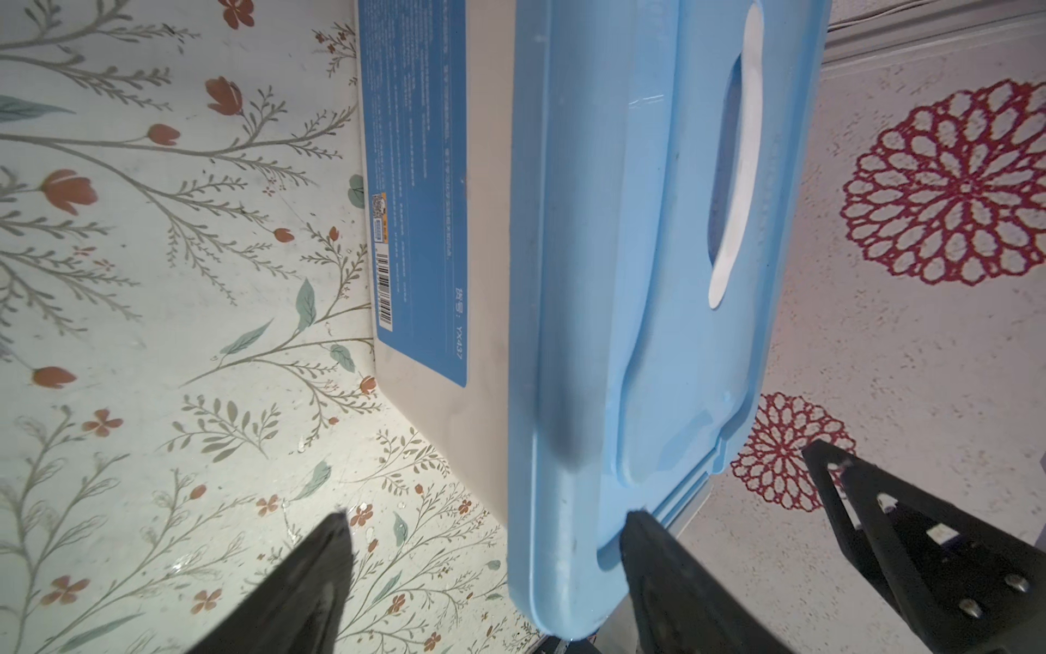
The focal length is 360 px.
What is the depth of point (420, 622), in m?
0.329
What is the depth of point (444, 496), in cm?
32.3
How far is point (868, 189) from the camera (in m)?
0.484
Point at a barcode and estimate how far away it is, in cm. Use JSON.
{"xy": [383, 276], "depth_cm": 20.7}
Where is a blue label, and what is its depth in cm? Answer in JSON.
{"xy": [412, 32], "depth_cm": 14.4}
